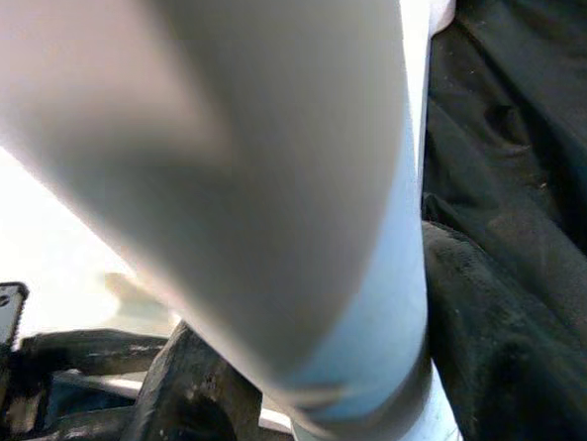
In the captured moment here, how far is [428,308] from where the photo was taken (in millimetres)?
65

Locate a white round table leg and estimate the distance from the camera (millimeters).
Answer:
[275, 174], 50 millimeters

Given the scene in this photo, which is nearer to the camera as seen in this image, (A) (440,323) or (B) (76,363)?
(A) (440,323)

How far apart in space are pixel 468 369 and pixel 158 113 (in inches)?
2.19

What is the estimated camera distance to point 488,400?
0.193 feet

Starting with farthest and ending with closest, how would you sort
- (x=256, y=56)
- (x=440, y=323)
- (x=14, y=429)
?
(x=14, y=429), (x=440, y=323), (x=256, y=56)

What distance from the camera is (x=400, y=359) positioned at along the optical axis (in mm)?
63

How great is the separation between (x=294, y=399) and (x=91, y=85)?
5.4 cm

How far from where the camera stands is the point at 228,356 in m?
0.064

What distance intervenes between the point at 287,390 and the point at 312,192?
33 mm

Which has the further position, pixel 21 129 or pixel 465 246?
pixel 465 246

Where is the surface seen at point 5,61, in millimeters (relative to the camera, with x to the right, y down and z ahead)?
(-29, -16, 41)

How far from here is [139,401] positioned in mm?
63

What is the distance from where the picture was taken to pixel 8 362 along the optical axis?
183mm

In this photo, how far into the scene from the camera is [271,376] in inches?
2.46

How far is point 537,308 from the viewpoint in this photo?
59 mm

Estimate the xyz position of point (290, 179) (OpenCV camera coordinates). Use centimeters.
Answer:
(0.0, -0.5, 5.1)

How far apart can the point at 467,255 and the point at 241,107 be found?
0.046 metres
